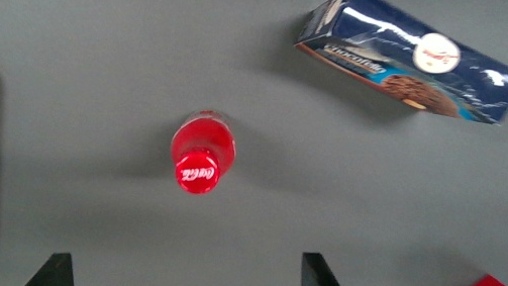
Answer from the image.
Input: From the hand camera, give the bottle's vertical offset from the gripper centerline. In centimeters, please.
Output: 2.5cm up relative to the gripper axis.
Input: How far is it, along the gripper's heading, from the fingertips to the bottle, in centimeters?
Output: Around 9.7cm to go.
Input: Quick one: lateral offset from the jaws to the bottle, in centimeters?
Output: 0.7cm right, approximately.
